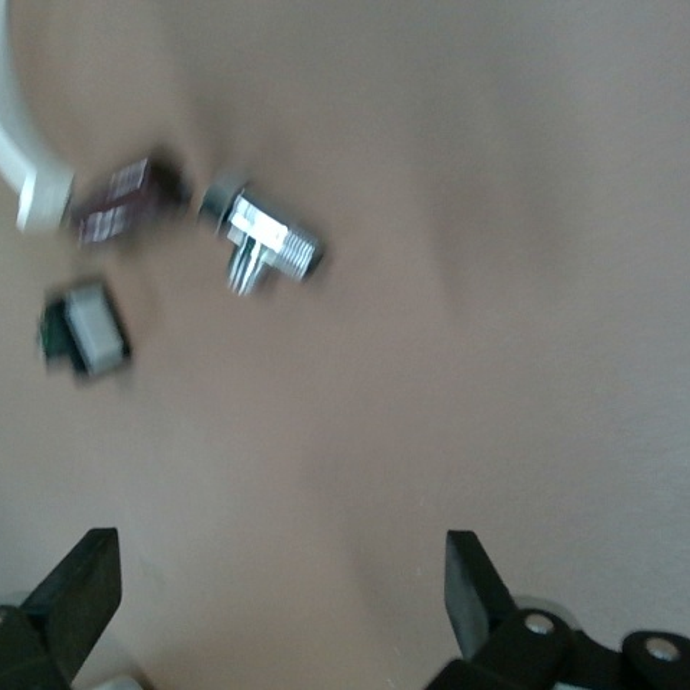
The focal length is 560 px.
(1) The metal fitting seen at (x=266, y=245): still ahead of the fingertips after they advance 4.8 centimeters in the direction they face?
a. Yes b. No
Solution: a
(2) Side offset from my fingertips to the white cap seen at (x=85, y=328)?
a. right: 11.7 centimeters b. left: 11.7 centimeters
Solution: b
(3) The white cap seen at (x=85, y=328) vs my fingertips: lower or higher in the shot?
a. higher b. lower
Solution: a
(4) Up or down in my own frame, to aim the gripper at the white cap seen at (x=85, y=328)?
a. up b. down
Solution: a
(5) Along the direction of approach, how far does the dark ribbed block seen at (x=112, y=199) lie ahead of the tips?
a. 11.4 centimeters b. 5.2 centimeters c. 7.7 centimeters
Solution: a
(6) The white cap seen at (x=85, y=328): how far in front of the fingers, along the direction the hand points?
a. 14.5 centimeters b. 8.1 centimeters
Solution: a
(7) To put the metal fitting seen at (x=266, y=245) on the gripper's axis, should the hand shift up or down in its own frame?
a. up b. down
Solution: a
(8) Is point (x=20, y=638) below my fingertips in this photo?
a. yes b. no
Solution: a
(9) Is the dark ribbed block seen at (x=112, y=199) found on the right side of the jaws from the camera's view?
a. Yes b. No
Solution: b
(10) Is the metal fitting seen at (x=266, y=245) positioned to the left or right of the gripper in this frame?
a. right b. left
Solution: b
